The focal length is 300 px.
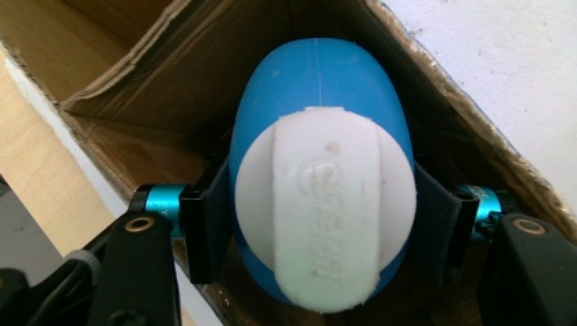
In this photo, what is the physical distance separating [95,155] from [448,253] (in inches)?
4.25

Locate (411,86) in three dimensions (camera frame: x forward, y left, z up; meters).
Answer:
(0.087, -0.036, 0.023)

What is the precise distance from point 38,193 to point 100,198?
6.9 cm

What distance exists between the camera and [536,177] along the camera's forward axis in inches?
3.17

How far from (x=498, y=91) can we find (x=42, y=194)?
438 millimetres

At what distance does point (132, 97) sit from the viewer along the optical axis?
109 mm

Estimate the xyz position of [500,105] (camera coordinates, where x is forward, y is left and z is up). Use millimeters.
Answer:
(233, -168, 46)

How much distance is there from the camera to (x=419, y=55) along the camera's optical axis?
0.09 m

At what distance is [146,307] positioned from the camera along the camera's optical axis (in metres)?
0.05

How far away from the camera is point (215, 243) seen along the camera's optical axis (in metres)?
0.08

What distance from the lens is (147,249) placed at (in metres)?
0.06

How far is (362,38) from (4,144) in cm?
38.7

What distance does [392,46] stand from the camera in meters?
0.10

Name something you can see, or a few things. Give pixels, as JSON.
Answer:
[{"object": "white cap", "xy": [325, 209]}]

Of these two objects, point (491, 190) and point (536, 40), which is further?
point (536, 40)

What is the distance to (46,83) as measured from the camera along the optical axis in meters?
0.10

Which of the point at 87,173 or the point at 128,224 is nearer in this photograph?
the point at 128,224

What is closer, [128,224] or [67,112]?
[128,224]
